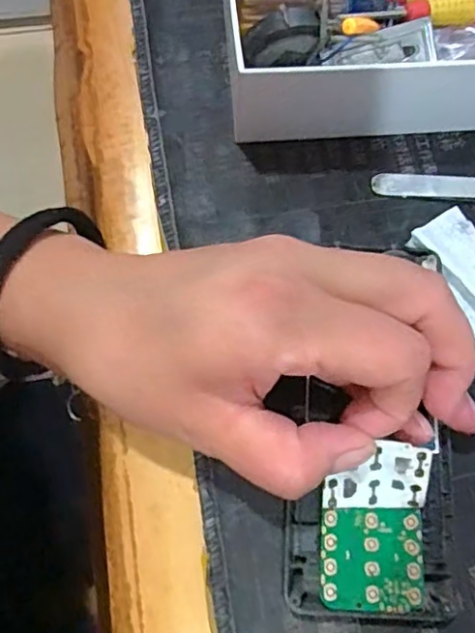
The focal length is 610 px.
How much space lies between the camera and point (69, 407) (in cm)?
43.4

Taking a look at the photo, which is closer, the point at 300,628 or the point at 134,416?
the point at 134,416

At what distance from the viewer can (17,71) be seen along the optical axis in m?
1.22

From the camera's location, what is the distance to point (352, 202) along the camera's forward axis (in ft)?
0.85

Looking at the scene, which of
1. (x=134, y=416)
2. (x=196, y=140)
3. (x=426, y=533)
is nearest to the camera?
(x=134, y=416)

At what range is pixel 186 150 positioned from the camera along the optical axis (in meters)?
0.26

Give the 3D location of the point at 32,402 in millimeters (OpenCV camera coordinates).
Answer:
(-140, 57, 429)

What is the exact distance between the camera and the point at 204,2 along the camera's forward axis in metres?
0.28

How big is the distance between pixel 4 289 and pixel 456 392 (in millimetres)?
154

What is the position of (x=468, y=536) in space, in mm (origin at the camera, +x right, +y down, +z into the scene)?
(85, 80, 230)

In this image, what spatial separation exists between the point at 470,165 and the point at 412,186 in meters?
0.03

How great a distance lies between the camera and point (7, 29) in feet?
3.72

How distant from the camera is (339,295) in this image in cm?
17.8

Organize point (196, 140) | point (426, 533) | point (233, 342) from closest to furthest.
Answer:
point (233, 342) → point (426, 533) → point (196, 140)

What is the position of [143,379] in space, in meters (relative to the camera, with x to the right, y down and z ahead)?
(-0.028, 0.018, 0.188)

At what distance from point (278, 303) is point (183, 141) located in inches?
5.00

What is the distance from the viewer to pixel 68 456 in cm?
43.9

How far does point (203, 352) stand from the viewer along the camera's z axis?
0.17m

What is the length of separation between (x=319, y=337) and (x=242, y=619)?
4.52 inches

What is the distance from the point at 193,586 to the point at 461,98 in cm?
21.5

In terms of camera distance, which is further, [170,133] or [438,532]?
[170,133]

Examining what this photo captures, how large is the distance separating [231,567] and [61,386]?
243 mm

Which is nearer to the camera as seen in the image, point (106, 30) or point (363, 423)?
point (363, 423)
